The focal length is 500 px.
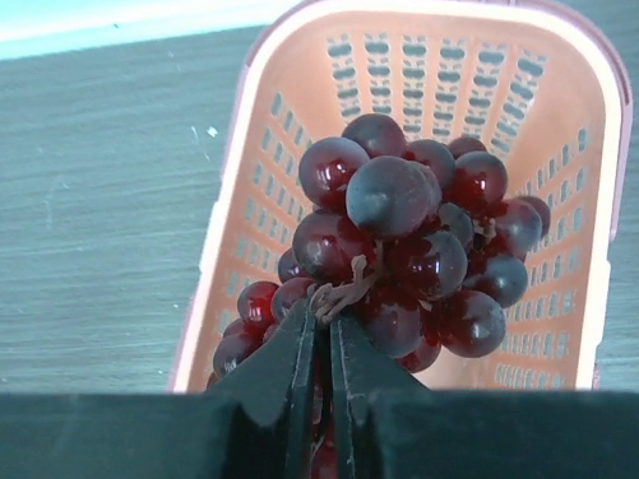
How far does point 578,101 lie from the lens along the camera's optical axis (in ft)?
0.869

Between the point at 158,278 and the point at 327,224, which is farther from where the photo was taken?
the point at 158,278

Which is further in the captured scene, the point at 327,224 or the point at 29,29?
the point at 29,29

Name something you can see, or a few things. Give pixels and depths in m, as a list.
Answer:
- grapes (407,240): 0.137 m

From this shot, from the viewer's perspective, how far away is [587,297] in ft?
0.757

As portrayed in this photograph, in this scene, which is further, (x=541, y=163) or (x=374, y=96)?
(x=374, y=96)

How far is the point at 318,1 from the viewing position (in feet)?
0.909

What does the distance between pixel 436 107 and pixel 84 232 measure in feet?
1.098

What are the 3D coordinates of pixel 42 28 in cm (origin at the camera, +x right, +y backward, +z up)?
(-28.8, -52.7, 22.0)

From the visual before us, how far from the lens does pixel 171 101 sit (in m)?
0.483

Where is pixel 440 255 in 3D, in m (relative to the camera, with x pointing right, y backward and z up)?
(0.032, -0.133, -0.004)

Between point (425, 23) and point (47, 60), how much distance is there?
42.0cm

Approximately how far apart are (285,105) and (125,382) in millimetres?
281

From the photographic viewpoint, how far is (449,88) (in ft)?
1.071

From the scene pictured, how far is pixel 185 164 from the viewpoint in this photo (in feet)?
1.528

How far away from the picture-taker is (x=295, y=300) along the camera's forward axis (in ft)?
0.445

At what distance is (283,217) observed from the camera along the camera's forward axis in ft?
1.182

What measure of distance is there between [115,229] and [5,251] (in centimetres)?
11.5
